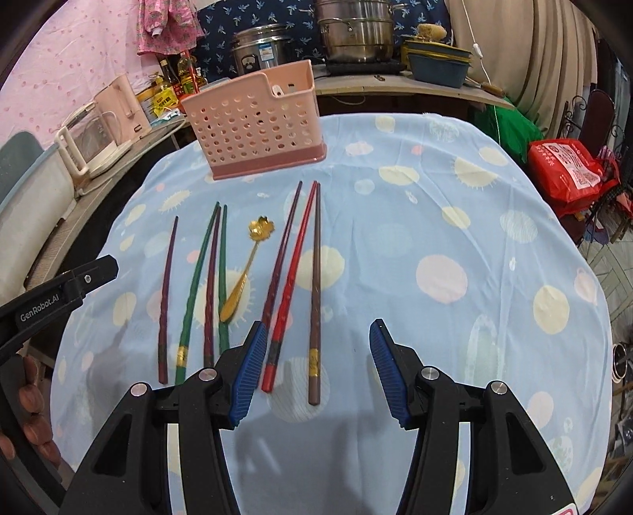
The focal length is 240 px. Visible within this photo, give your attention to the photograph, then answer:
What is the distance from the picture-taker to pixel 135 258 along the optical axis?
10.79 inches

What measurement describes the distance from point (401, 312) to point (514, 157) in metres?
0.909

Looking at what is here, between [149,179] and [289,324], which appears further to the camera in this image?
[149,179]

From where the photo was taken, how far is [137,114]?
0.497 metres

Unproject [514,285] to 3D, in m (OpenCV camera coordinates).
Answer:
(0.171, 0.017, 0.163)

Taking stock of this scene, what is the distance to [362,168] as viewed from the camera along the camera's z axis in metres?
0.291

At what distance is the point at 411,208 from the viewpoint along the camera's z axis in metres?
0.239

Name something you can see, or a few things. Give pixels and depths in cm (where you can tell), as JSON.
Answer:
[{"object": "red bag", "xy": [570, 174]}, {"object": "pink perforated utensil holder", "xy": [255, 127], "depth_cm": 28.4}, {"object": "gold spoon", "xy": [247, 264], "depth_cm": 23.3}]

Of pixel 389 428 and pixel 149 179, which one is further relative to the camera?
pixel 149 179

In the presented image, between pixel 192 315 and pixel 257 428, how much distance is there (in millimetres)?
120

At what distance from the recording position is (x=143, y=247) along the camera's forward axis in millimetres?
285

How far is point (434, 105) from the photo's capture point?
61.1 centimetres

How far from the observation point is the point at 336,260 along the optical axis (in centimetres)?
21.6

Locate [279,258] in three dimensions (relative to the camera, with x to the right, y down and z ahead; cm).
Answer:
(-3.6, -0.7, 22.7)

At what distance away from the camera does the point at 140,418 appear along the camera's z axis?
4.9cm

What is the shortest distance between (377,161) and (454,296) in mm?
215

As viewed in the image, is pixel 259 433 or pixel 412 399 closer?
pixel 412 399

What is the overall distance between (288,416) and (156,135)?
0.722 m
